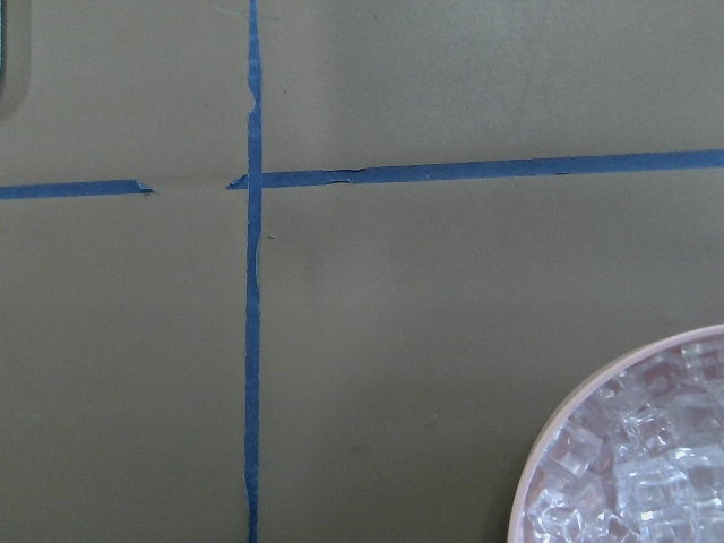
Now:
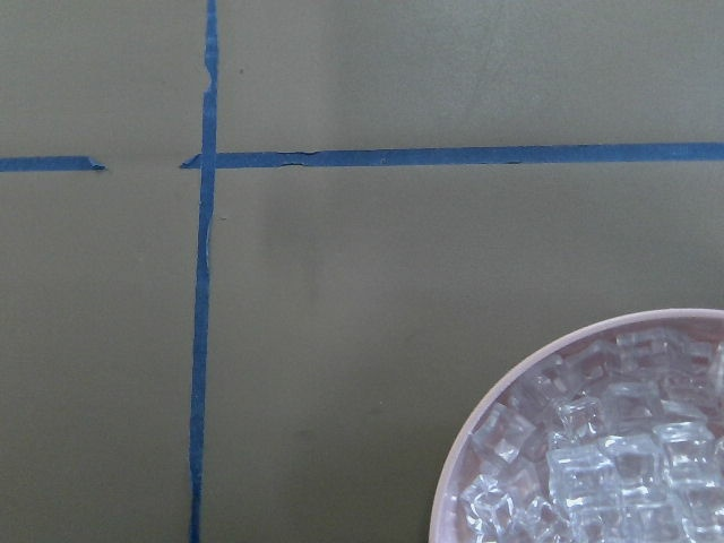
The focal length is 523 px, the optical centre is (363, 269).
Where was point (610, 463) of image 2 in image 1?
[683, 476]
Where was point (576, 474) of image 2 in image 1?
[648, 488]
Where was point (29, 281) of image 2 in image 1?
[81, 304]
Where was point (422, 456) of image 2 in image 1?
[479, 469]
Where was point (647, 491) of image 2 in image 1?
[720, 503]
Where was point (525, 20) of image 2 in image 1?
[569, 31]
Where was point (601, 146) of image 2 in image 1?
[651, 154]
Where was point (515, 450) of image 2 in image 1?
[582, 465]
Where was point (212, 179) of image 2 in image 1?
[259, 198]
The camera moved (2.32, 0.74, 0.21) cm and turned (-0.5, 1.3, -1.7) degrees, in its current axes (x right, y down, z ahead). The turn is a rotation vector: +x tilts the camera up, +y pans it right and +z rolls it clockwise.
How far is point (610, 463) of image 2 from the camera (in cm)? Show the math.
In image 1: (683, 476)
Lens distortion: small
With the camera's turn undone = (683, 476) rotated by (0.5, -1.3, 1.7) degrees = (660, 477)
Shift in x = 660 − 610 = 50 px
Pixels from centre = 660 − 363 = 297 px
Depth = (focal length × move right − pixels from centre × move ahead) / shift = (523 × 2.32 − 297 × 0.21) / 50 = (1213.36 − 62.37) / 50 = 1150.99 / 50 = 23.0 cm
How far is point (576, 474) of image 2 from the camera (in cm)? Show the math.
In image 1: (648, 488)
Lens distortion: small
With the camera's turn undone = (648, 488) rotated by (0.5, -1.3, 1.7) degrees = (625, 488)
Shift in x = 625 − 576 = 49 px
Pixels from centre = 625 − 363 = 262 px
Depth = (focal length × move right − pixels from centre × move ahead) / shift = (523 × 2.32 − 262 × 0.21) / 49 = (1213.36 − 55.02) / 49 = 1158.34 / 49 = 23.6 cm
